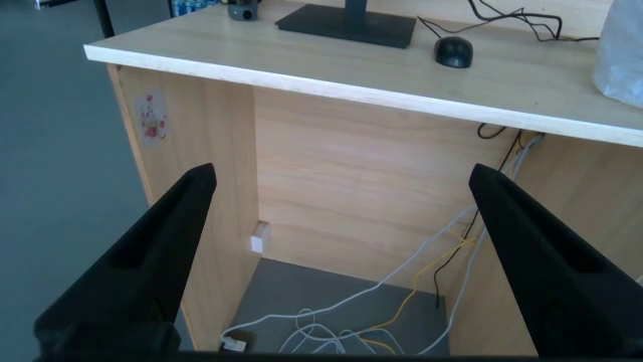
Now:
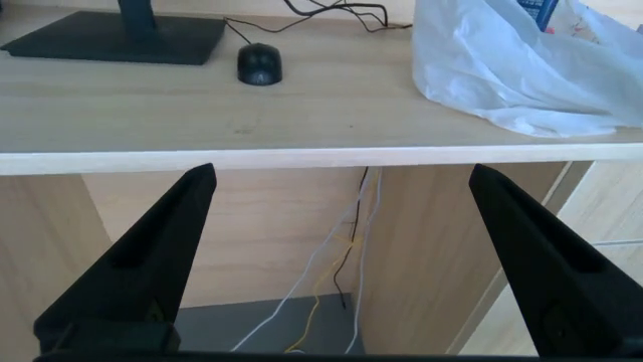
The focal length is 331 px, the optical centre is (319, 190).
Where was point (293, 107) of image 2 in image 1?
[485, 84]
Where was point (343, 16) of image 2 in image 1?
[515, 25]
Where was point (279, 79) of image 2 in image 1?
[469, 66]
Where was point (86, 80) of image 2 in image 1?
[331, 48]
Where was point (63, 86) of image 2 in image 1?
[320, 50]
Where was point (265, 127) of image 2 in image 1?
[468, 92]
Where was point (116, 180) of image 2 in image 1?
[279, 140]
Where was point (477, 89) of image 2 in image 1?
out of view
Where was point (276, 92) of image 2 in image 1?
[468, 73]
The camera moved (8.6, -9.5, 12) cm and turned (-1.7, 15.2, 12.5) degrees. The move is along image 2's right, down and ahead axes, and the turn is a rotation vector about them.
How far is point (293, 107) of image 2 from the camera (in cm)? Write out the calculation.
Match in image 1: (485, 84)
Lens distortion: small
Corrected for the turn = (485, 84) rotated by (1.7, -15.2, -12.5) degrees = (363, 60)
Parallax in x = 363 - 293 = 70 px
Pixels from centre = 363 - 319 = 44 px
Depth = (focal length * move right - pixels from centre * move ahead) / parallax = (331 * 8.6 - 44 * 12) / 70 = (2846.6 - 528) / 70 = 2318.6 / 70 = 33.1 cm
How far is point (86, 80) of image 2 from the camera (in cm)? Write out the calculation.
Match in image 1: (331, 48)
Lens distortion: small
Corrected for the turn = (331, 48) rotated by (1.7, -15.2, -12.5) degrees = (208, 41)
Parallax in x = 208 - 86 = 122 px
Pixels from centre = 208 - 319 = -111 px
Depth = (focal length * move right - pixels from centre * move ahead) / parallax = (331 * 8.6 - (-111) * 12) / 122 = (2846.6 - (-1332)) / 122 = 4178.6 / 122 = 34.3 cm
